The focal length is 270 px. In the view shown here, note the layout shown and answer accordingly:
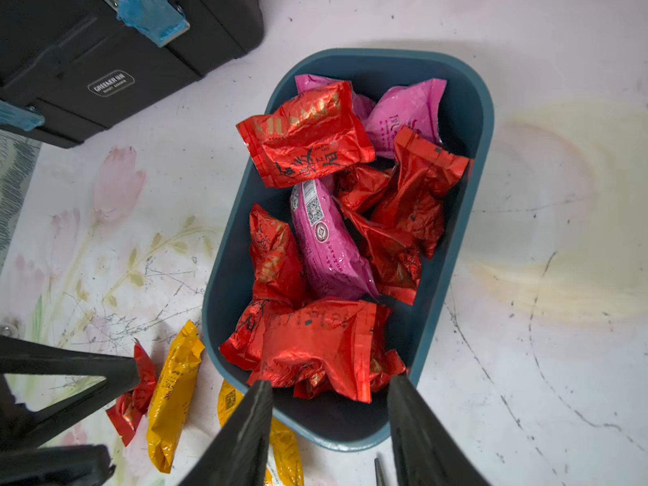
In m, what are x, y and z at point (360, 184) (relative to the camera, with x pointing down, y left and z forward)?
(-0.043, -0.029, 0.213)

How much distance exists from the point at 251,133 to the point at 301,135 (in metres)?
0.040

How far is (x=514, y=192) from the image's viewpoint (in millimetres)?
208

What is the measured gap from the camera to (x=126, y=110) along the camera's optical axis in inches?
15.15

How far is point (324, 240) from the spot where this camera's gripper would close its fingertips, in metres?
0.118

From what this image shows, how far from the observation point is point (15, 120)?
348 mm

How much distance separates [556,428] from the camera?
18.0cm

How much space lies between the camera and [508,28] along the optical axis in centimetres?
22.9

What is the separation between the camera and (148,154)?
1.231 ft

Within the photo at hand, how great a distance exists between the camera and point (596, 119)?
0.196 m

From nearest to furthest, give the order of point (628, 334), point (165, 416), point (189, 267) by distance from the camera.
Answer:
1. point (628, 334)
2. point (165, 416)
3. point (189, 267)

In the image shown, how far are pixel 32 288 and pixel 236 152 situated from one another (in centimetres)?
40.7

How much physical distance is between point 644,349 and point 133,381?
0.317m

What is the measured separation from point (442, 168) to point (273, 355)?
0.164 m

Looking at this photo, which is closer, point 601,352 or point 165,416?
point 601,352

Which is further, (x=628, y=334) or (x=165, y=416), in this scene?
(x=165, y=416)

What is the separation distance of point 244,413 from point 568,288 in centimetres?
22.3

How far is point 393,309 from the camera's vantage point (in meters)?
0.225

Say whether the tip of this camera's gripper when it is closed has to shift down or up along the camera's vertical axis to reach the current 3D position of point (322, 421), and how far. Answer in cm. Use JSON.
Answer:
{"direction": "down", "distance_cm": 5.9}

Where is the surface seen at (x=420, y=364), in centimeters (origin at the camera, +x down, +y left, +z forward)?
(6.4, -5.5, 15.5)

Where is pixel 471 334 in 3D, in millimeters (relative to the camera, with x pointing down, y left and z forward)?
(64, -111, 205)

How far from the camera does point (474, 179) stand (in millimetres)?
157

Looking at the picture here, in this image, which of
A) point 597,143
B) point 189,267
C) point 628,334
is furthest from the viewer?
point 189,267

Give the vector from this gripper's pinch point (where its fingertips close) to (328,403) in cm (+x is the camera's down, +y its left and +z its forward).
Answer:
(5.7, -0.1, 9.9)

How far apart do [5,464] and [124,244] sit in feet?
1.027

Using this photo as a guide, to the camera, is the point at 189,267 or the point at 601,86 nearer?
the point at 601,86

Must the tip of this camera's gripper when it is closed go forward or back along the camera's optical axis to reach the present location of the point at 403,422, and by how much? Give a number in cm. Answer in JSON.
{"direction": "back", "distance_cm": 2.0}
